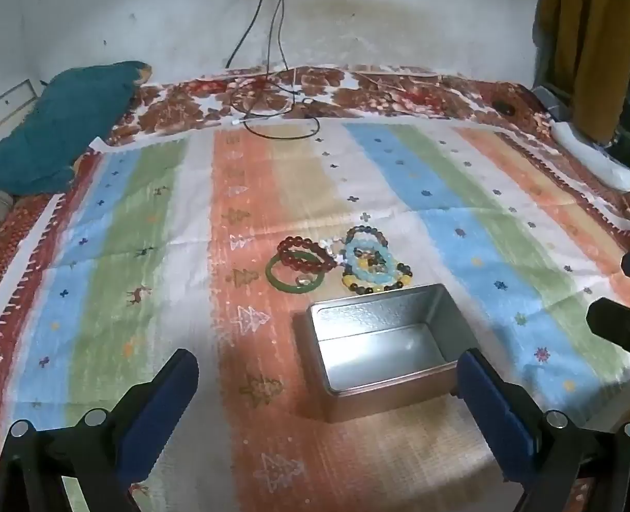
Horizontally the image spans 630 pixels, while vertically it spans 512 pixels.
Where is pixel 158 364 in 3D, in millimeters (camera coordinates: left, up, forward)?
(162, -110, 287)

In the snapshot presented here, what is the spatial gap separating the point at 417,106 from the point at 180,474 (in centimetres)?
105.6

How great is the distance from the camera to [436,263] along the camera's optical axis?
1.360ft

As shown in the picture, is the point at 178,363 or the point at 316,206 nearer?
the point at 178,363

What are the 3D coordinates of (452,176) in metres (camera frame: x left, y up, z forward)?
(-0.284, 0.168, 0.603)

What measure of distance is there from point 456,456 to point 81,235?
600mm

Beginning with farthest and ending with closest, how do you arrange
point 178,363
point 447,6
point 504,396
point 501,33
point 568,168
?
point 501,33
point 447,6
point 568,168
point 178,363
point 504,396

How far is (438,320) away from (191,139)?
25.50 inches

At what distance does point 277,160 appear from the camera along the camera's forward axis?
1.974ft

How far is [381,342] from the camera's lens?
1.045 feet

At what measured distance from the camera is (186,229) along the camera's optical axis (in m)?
0.443

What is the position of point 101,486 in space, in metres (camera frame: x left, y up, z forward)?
(0.047, -0.049, 0.043)

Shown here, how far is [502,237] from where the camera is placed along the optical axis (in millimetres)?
468

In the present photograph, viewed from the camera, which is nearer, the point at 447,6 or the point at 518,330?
the point at 518,330

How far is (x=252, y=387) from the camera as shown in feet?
0.910

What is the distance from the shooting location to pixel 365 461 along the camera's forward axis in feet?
0.747

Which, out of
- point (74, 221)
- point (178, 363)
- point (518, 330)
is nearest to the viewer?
point (178, 363)

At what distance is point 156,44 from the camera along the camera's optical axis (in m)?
0.795

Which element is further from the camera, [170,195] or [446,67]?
[446,67]

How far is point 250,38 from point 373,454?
1.128 meters

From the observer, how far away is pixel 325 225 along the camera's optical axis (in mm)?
463

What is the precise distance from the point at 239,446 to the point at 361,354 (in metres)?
0.150

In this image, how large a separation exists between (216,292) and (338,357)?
0.162 metres
